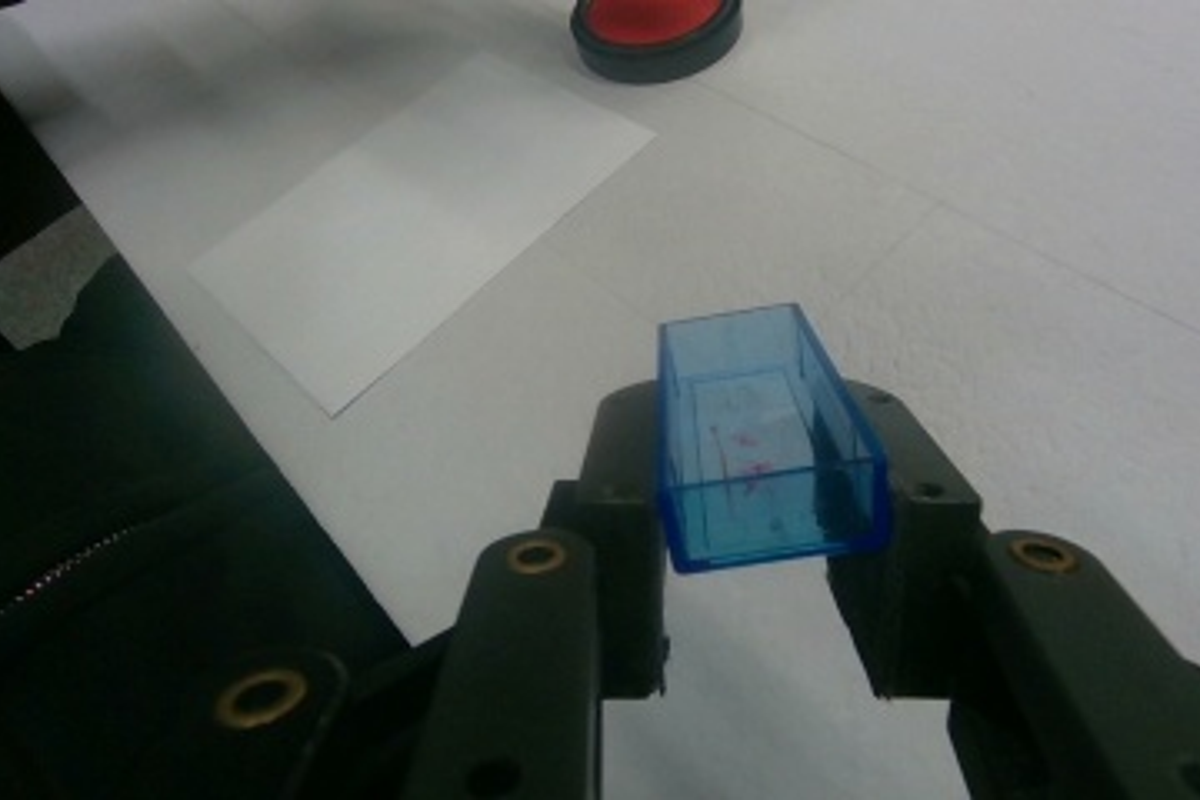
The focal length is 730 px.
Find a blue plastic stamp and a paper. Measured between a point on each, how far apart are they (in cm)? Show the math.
Blue plastic stamp: at (775, 491), depth ≈ 7.9 cm
Paper: at (345, 275), depth ≈ 25.1 cm
Offset across the image ≈ 13.7 cm
Depth offset = 25.1 − 7.9 = 17.2 cm
Distance = √(offset across the image² + depth offset²) = √(13.7² + 17.2²) = 22.0 cm
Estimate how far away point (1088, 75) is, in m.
0.249
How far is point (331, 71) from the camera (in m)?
0.317
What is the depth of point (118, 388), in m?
0.268
